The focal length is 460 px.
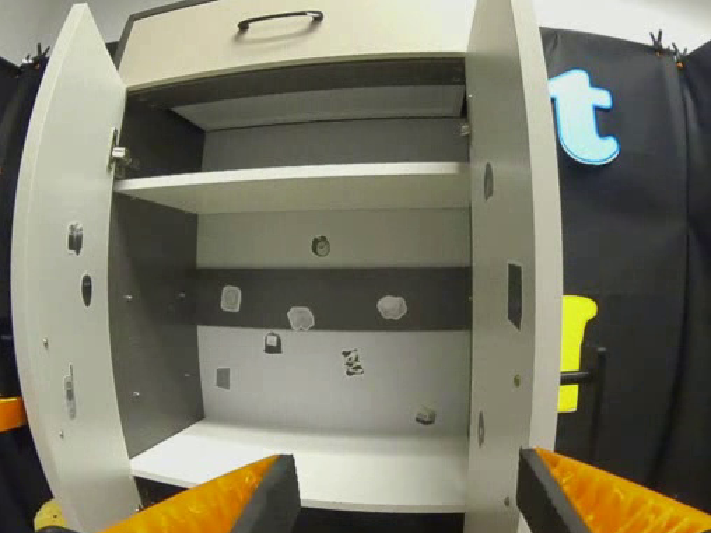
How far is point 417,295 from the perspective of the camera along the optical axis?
69.1 cm

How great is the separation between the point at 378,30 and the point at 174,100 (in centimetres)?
28.8

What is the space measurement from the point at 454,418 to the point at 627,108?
0.833 metres

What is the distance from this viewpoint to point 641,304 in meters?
0.775

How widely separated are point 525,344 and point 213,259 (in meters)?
0.619

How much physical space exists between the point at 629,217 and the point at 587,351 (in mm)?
325

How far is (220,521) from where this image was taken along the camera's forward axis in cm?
10.0

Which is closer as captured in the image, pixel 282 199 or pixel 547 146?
pixel 547 146

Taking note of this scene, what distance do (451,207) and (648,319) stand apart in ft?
1.684

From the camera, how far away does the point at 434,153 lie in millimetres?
676

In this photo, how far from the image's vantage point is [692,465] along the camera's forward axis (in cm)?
63.1

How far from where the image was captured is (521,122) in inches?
7.90

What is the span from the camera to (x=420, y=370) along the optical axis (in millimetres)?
685

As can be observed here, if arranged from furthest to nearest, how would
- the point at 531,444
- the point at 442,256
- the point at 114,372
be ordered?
the point at 442,256 > the point at 114,372 > the point at 531,444

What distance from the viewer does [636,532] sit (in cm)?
7.3

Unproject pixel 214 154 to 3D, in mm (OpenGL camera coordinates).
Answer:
(-242, 213, -715)

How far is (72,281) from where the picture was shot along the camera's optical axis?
0.398 m

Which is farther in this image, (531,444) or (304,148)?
(304,148)

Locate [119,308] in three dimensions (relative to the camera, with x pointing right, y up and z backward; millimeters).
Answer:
(-303, -61, -516)

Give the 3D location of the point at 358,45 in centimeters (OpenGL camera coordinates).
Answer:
(-0.2, 27.4, -43.6)

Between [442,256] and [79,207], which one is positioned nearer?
[79,207]

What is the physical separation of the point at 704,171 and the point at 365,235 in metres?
0.751

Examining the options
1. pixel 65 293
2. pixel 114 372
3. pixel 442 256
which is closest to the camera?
pixel 65 293
